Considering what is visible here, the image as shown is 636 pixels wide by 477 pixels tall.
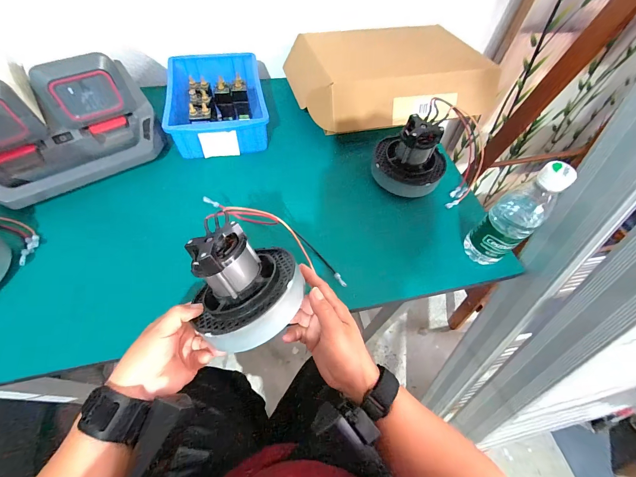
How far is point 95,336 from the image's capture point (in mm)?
541

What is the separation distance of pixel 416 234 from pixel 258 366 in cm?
78.9

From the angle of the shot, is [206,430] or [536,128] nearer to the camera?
[206,430]

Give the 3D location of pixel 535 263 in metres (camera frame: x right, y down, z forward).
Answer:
(0.336, 0.038, 0.443)

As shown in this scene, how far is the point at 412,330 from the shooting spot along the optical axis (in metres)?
1.137

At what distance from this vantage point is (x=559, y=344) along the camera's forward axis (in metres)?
0.416

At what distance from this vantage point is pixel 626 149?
31.6 cm

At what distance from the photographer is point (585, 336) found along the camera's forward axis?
0.382 m

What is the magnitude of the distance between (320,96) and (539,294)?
1.618ft

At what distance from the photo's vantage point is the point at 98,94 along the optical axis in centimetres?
43.5

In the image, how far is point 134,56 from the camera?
62.2cm

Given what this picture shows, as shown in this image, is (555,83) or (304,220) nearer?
(304,220)

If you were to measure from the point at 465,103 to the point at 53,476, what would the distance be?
2.709ft

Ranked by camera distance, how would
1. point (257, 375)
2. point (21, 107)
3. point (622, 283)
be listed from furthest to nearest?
point (257, 375), point (21, 107), point (622, 283)

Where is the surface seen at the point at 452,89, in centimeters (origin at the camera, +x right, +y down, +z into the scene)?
(29.2, -32.3, 62.4)

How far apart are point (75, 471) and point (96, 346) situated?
383 mm

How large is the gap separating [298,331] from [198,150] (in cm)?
38.0

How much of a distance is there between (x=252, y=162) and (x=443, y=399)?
714 millimetres

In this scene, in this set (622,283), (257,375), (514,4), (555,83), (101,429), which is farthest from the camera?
(257,375)

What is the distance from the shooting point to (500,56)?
2.638ft

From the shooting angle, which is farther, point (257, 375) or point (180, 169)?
point (257, 375)

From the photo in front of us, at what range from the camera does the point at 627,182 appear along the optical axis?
12.50 inches

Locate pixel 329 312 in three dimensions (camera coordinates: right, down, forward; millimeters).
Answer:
(12, 79, 303)
